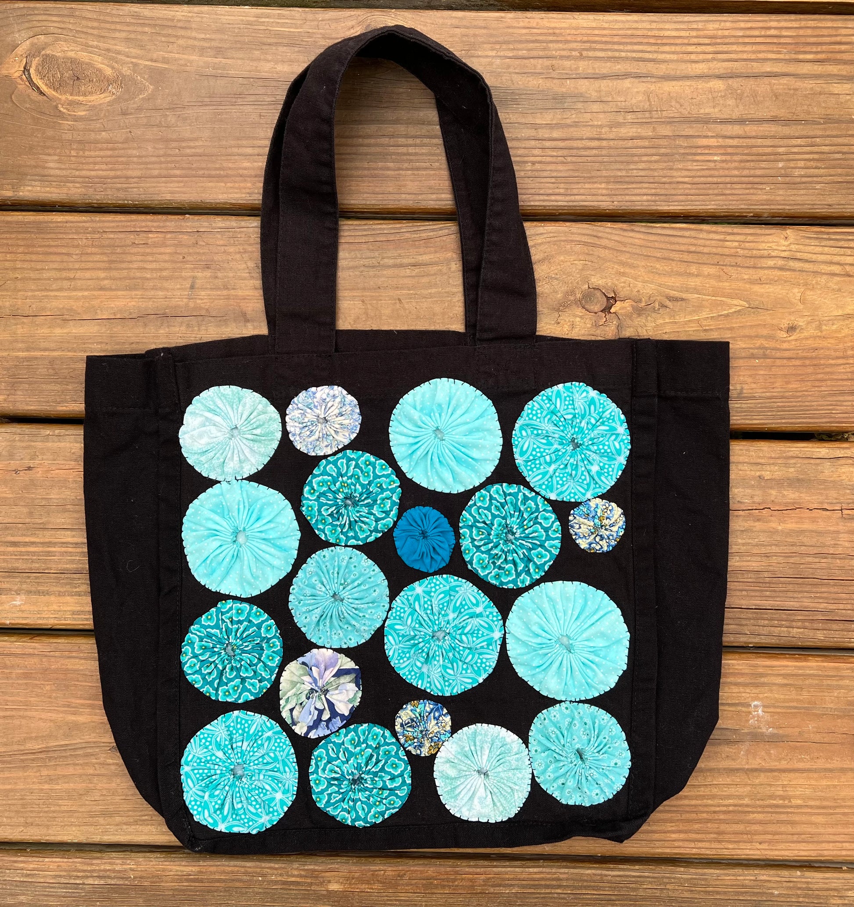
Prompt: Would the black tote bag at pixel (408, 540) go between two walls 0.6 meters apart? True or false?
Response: True.

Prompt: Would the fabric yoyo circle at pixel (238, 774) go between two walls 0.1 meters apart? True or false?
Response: True.

